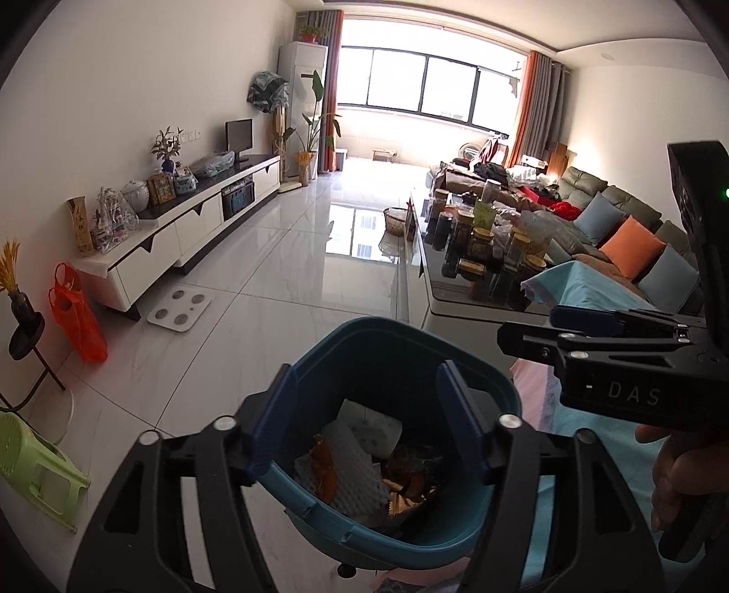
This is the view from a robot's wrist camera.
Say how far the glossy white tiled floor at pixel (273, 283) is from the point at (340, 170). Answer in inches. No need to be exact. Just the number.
110

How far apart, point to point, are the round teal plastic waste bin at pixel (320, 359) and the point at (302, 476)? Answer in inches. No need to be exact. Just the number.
5

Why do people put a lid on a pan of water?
A lid keeps the heat in, so the water boils sooner.

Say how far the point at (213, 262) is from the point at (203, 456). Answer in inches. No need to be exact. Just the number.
68

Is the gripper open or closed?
It's open.

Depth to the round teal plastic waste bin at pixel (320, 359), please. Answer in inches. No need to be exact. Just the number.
9

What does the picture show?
A gripper is held over a teal bin with some rubbish in it, in a bright living room with a long low cabinet, a cluttered table and a sofa with cushions.

